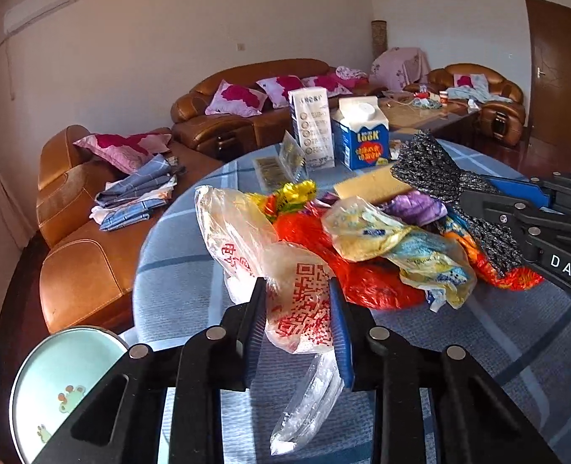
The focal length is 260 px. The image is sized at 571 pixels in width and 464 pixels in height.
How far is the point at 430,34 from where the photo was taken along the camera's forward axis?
98.12 inches

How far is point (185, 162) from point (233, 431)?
1.301 m

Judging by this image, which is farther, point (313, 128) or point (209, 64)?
point (209, 64)

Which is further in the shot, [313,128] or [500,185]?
[313,128]

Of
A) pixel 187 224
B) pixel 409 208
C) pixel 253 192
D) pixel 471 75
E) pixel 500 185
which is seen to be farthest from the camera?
pixel 471 75

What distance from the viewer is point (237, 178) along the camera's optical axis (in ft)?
1.324

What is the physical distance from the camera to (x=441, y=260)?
16.8 centimetres

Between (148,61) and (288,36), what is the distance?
1692mm

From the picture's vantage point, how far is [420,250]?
0.578ft

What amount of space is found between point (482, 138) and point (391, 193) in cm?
284.8

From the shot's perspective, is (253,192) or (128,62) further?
(128,62)

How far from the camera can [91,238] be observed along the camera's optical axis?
76.2 centimetres

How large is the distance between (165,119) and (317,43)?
85.39 inches

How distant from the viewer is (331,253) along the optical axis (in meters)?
0.215

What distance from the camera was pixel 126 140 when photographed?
4.274 ft

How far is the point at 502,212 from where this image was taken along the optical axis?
0.106 metres

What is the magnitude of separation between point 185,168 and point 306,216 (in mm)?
995

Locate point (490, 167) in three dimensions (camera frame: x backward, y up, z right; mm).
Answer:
(-321, 105, 342)

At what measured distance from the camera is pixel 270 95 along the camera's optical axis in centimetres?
219.3

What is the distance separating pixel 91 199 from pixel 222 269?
1064 mm

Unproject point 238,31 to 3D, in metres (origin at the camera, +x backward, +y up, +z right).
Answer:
(-2.179, 2.179, -0.541)

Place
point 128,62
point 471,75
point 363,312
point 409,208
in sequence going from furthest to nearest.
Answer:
1. point 471,75
2. point 128,62
3. point 409,208
4. point 363,312

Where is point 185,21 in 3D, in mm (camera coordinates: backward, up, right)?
(-1820, 2100, -1046)
